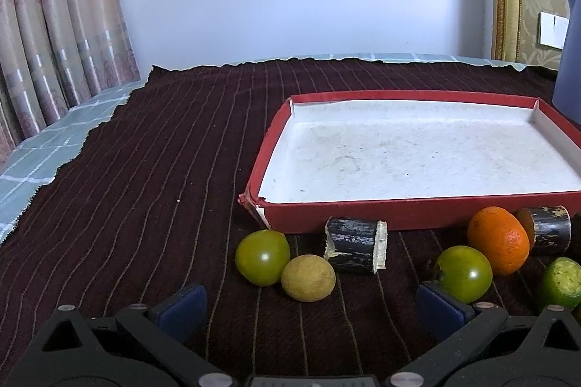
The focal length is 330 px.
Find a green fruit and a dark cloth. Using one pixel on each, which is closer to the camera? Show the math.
Green fruit: pixel (263, 254), depth ≈ 18.4 cm
Dark cloth: pixel (141, 217), depth ≈ 25.9 cm
Compare the depths: 18.4 < 25.9
Closer to the camera: green fruit
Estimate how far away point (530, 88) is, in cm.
46.0
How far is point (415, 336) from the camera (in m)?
0.157
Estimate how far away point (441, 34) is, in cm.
78.5
